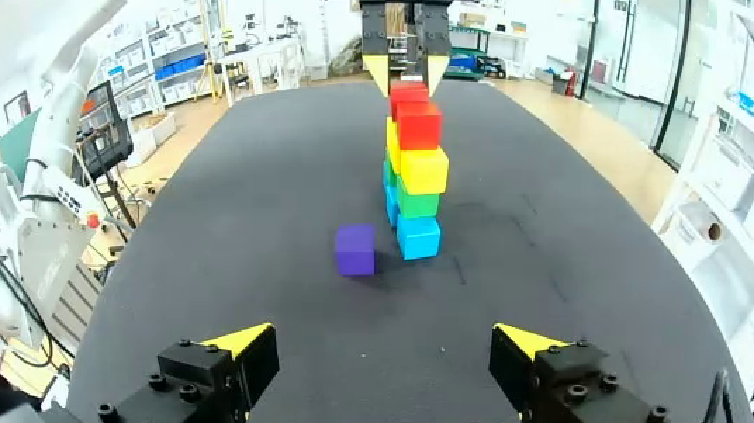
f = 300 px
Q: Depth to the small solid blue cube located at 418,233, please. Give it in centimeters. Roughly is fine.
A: Somewhere near 24 cm.
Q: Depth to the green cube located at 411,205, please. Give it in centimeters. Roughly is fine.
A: Somewhere near 24 cm.
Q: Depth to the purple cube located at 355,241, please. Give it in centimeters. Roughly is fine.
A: Somewhere near 23 cm.
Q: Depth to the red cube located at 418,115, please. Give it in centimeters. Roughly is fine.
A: Somewhere near 20 cm.
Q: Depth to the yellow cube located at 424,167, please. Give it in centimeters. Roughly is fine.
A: Somewhere near 22 cm.
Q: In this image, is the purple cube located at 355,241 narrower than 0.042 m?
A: yes
